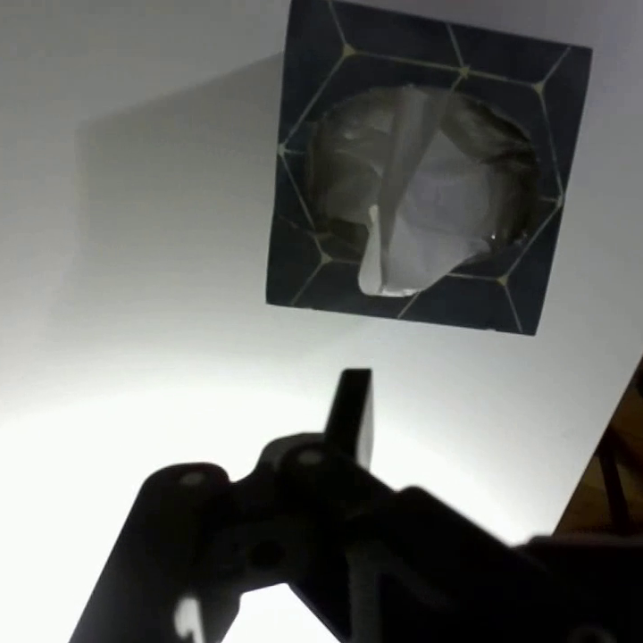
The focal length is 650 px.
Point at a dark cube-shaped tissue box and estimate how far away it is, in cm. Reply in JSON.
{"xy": [359, 47], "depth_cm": 25.0}
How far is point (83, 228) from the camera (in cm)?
36.5
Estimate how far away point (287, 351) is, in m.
0.396
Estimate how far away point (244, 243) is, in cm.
37.7
